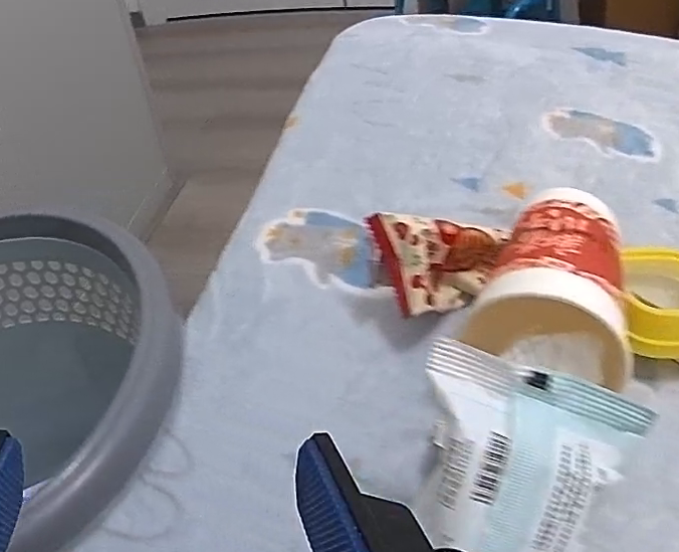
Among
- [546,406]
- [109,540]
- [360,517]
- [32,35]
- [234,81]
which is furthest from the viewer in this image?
[234,81]

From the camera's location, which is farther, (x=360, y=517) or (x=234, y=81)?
(x=234, y=81)

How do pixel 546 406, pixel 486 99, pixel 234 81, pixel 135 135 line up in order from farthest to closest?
1. pixel 234 81
2. pixel 135 135
3. pixel 486 99
4. pixel 546 406

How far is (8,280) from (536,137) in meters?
0.382

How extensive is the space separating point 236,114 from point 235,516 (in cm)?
129.8

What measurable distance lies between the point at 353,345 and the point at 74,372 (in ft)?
0.837

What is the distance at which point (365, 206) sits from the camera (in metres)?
0.362

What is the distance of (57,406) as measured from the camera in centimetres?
44.9

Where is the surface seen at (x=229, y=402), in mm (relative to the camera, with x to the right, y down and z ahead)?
(-47, 56, 265)

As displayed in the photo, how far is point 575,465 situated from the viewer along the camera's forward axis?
0.168m

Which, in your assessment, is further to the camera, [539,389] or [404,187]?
[404,187]

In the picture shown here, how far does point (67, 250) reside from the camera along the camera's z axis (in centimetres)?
36.0

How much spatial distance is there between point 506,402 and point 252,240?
20.6 centimetres

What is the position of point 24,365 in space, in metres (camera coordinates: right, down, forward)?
(-0.235, 0.069, 0.419)

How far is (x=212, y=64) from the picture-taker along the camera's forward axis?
5.398 feet

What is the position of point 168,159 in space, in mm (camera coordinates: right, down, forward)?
(-327, -229, 1154)

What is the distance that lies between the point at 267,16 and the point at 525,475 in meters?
1.968

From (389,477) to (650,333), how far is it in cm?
13.4

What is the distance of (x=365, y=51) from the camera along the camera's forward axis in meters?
0.529

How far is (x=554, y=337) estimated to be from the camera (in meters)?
0.217

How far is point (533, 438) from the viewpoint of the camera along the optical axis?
0.169 m

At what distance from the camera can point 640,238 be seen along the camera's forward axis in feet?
1.079

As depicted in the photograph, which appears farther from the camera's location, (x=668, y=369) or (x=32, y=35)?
(x=32, y=35)
